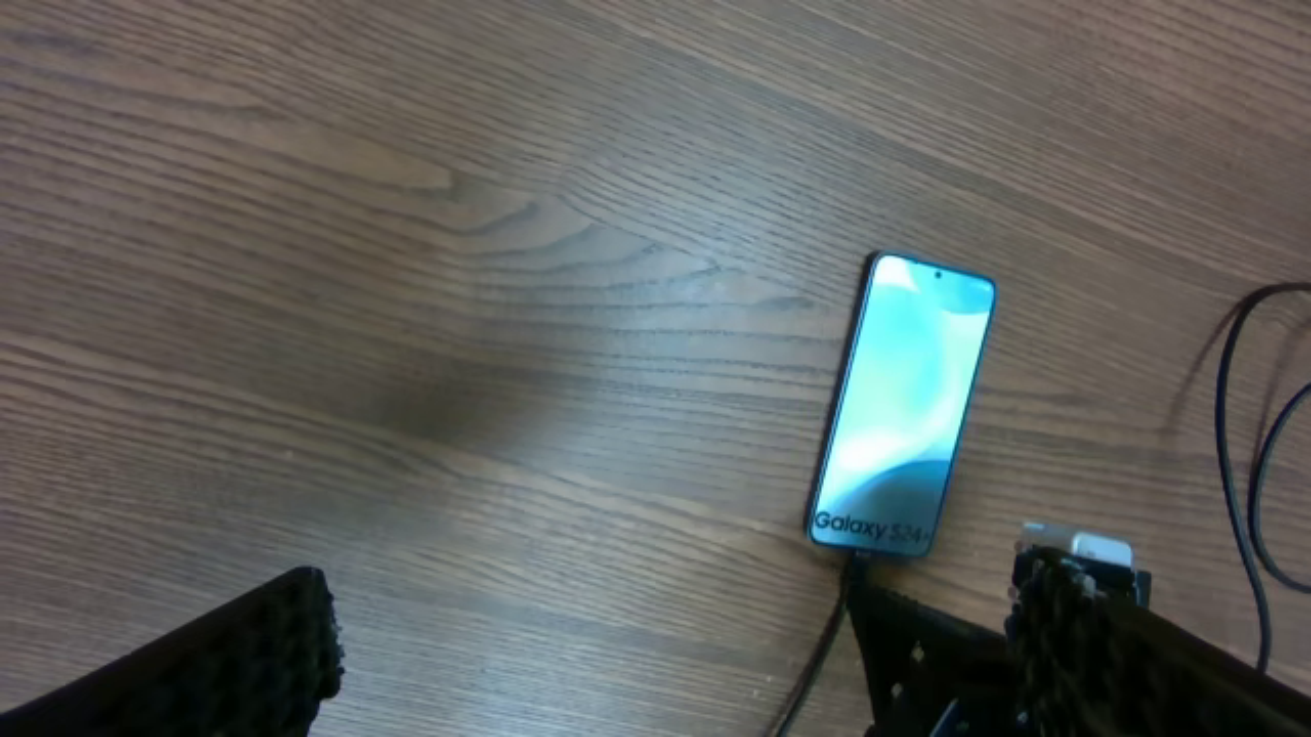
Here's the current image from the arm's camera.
Q1. What's the overall length of the phone? Tell me briefly.
A1. It measures roughly 155 mm.

Q2. Guess how far the phone is from the lens. Tell me briefly.
A2. Approximately 344 mm.

